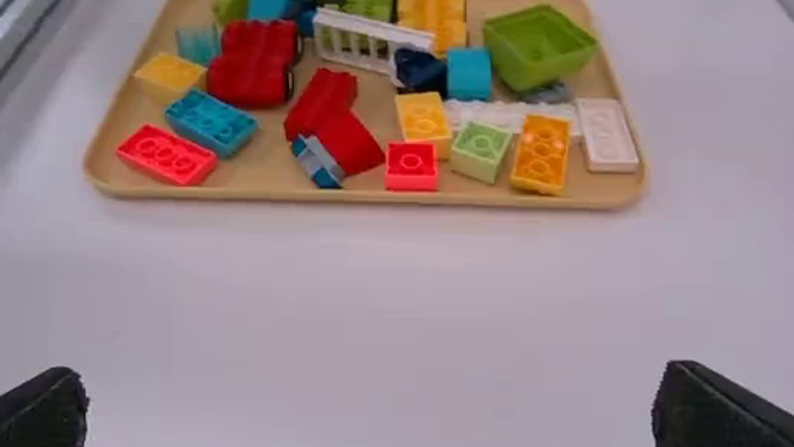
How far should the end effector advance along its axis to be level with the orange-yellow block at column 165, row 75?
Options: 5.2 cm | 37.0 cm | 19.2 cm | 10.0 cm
37.0 cm
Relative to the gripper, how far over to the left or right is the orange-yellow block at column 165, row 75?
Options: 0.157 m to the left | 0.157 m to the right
0.157 m to the left
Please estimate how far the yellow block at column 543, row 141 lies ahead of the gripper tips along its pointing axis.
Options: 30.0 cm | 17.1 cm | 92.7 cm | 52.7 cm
30.0 cm
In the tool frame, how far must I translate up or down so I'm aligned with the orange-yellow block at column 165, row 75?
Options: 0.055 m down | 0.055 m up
0.055 m down
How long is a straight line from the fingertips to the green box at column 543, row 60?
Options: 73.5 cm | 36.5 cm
36.5 cm
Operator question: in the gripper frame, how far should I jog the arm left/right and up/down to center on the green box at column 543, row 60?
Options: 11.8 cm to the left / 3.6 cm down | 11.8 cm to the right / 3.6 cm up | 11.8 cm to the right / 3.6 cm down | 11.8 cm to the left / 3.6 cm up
11.8 cm to the right / 3.6 cm down
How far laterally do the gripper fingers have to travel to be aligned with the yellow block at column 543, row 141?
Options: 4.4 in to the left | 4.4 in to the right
4.4 in to the right
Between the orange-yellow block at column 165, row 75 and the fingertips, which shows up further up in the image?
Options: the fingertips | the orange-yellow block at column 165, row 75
the orange-yellow block at column 165, row 75
